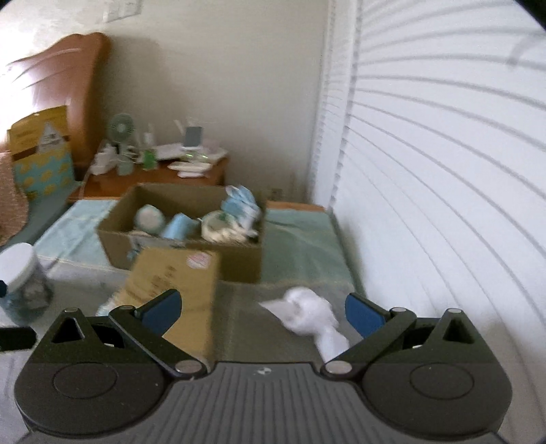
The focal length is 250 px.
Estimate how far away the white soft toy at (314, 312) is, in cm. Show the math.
Physical span: about 4.4 cm
Opposite edges: (296, 334), (326, 300)
Apparent span = sqrt((326 - 296)^2 + (334 - 300)^2) = 45 px
Distance from the camera = focal length * physical span / apparent span = 250 * 4.4 / 45 = 24.4 cm
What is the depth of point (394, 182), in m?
0.26
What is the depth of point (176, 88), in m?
0.81
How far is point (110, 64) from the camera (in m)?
0.71
